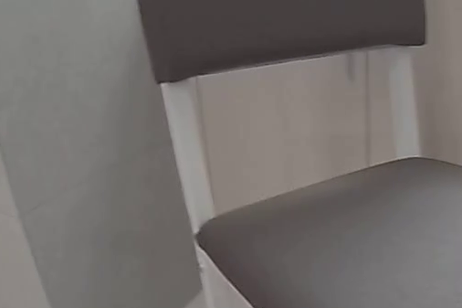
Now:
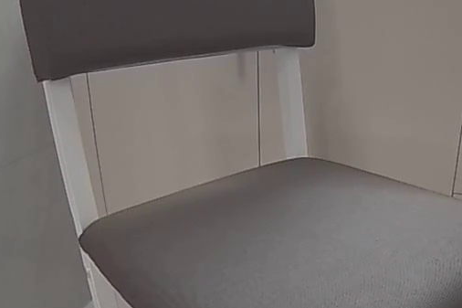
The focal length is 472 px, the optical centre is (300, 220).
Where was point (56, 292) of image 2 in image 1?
[166, 286]
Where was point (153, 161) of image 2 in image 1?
[262, 160]
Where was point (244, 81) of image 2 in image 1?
[353, 81]
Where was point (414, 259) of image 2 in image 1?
out of view
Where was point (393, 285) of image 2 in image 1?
out of view
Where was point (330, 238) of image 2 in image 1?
[448, 239]
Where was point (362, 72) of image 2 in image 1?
out of view
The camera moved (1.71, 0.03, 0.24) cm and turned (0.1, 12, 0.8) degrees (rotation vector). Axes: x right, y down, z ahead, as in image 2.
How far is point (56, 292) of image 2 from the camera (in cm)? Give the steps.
In image 1: (166, 286)
Lens distortion: too large to triangulate
Depth ≈ 95.6 cm
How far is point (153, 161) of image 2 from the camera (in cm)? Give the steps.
In image 1: (262, 160)
Lens distortion: small
With the camera's turn undone = (262, 160) rotated by (-0.1, -12, -0.8) degrees = (158, 160)
Parallax in x = 158 − 153 = 5 px, too small to triangulate
Depth ≈ 97.4 cm
